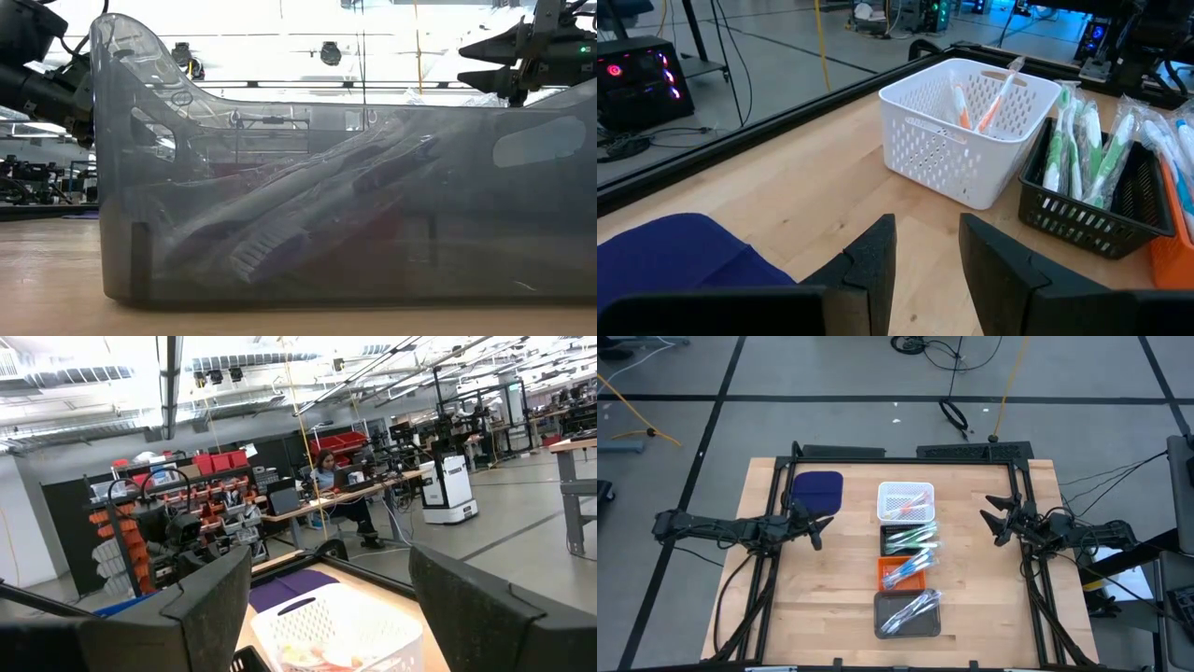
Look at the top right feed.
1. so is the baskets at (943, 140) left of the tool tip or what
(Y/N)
N
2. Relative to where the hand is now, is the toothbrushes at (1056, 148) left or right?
right
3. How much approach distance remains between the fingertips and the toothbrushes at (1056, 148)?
20.4 cm
